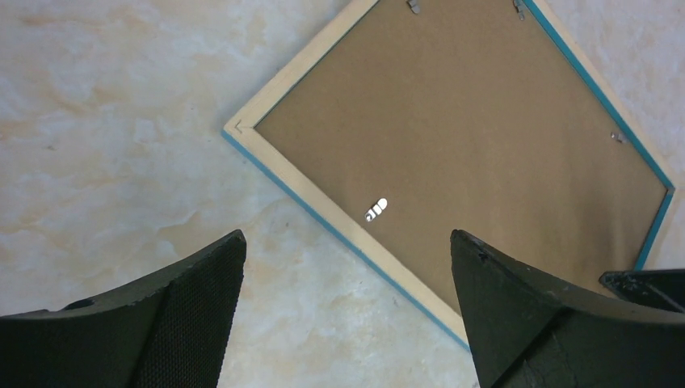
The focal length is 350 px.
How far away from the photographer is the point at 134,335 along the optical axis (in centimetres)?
7.1

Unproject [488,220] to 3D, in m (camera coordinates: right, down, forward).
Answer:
(0.137, 0.026, 0.341)

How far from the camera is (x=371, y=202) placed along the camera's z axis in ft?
0.969

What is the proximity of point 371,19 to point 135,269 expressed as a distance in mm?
274

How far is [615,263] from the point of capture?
404mm

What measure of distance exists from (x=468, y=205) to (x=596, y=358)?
0.281m

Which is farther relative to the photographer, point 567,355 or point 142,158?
point 142,158

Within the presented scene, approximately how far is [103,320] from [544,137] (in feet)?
1.370

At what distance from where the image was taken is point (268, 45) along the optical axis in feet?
0.902

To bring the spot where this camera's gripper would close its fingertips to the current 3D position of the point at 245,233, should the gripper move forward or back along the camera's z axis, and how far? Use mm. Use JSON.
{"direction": "forward", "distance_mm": 108}

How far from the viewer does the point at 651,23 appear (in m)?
0.470

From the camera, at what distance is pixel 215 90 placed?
258 millimetres

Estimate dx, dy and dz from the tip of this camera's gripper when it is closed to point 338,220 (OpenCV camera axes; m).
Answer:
(-0.008, 0.001, 0.117)

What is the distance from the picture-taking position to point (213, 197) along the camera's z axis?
0.251 m

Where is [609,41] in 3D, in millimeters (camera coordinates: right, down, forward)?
(329, -192, 434)

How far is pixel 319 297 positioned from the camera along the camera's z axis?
0.898ft

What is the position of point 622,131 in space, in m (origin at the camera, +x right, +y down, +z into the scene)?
(0.339, -0.078, 0.427)

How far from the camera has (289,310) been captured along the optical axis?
0.867ft

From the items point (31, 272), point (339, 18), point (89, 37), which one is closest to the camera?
point (31, 272)

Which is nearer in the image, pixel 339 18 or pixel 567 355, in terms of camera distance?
pixel 567 355

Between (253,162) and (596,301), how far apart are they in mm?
226

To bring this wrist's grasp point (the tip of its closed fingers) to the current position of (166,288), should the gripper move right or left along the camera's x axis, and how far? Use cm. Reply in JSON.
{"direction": "left", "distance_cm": 4.5}

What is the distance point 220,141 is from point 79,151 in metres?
0.088

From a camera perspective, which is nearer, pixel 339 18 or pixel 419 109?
pixel 339 18

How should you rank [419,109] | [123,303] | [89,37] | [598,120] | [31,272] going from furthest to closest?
1. [598,120]
2. [419,109]
3. [89,37]
4. [31,272]
5. [123,303]

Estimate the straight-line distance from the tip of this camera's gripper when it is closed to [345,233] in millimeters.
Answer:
118

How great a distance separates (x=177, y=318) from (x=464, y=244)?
9.8cm
